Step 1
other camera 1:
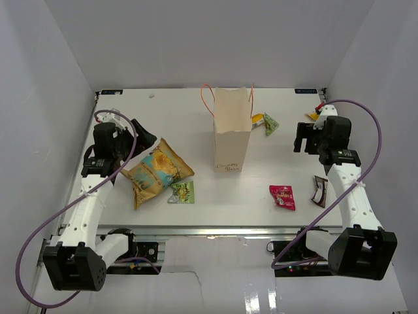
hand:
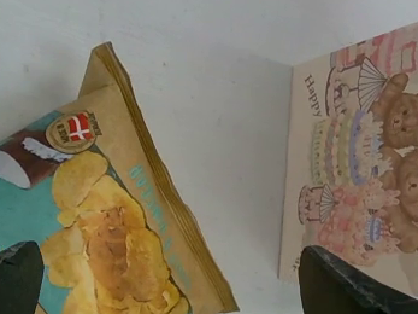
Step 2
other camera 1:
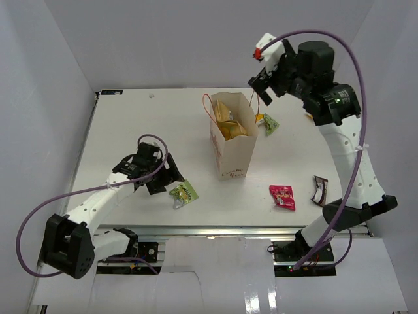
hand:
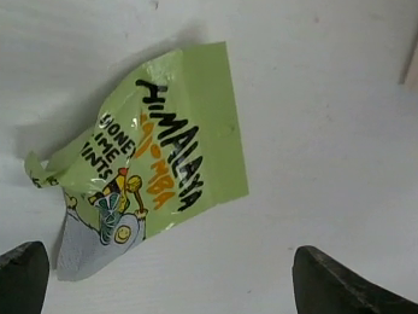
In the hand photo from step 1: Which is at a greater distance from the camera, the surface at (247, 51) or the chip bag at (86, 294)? surface at (247, 51)
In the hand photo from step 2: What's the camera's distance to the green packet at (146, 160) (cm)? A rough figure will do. 21
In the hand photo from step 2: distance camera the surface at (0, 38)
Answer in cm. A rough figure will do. 16
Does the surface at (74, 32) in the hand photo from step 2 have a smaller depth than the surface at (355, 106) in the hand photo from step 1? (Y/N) Y
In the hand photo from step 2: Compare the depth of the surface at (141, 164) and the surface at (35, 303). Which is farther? surface at (141, 164)
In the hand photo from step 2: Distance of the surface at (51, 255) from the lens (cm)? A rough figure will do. 21
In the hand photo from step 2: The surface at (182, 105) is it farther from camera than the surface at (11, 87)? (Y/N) Y
